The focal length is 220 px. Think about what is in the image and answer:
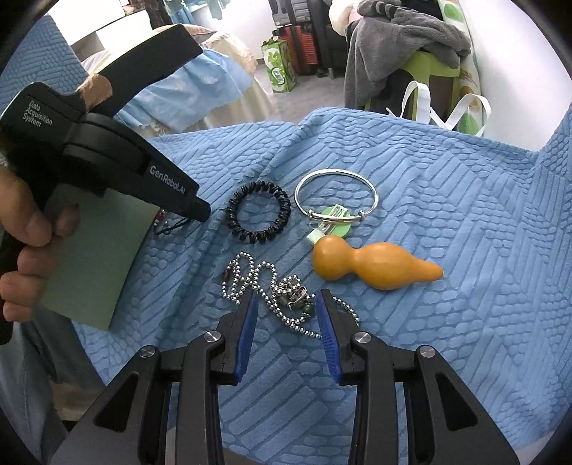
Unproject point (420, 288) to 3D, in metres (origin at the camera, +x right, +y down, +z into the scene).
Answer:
(0.092, 0.033, 0.125)

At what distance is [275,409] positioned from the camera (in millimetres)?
106

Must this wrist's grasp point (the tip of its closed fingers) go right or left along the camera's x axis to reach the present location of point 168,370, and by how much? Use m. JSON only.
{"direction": "left", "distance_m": 0.041}

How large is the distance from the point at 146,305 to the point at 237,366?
0.15 metres

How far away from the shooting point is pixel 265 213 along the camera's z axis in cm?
17.7

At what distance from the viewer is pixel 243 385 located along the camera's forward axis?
117mm

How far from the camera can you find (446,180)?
0.16 metres

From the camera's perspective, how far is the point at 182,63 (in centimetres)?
8.3

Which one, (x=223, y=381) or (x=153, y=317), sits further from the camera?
(x=153, y=317)

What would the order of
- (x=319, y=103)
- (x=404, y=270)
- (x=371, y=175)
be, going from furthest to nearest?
(x=319, y=103) → (x=371, y=175) → (x=404, y=270)

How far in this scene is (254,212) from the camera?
17.9cm

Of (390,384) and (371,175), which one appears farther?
(371,175)

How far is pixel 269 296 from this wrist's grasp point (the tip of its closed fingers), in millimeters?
17

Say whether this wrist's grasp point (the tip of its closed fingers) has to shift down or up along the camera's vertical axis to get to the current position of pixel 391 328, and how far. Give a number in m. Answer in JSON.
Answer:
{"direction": "down", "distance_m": 0.019}

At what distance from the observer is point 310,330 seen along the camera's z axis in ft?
0.42

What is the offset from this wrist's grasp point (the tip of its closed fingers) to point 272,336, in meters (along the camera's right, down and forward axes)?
(-0.008, 0.026, 0.001)

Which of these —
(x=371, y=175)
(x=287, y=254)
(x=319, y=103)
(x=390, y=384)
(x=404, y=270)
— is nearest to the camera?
(x=390, y=384)

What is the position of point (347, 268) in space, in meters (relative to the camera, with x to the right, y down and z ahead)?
(0.038, 0.018, 0.126)

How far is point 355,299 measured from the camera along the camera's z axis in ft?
0.43

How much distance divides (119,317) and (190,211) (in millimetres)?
135

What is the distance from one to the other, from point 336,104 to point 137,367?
124.8 cm

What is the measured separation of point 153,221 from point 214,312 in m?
0.14

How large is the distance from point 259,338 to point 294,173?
5.55 inches

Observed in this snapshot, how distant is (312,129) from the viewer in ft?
0.73

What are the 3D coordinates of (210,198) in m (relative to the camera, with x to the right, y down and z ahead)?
(-0.073, -0.040, 0.207)

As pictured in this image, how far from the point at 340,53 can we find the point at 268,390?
60.91 inches

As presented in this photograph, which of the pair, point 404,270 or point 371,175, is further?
point 371,175
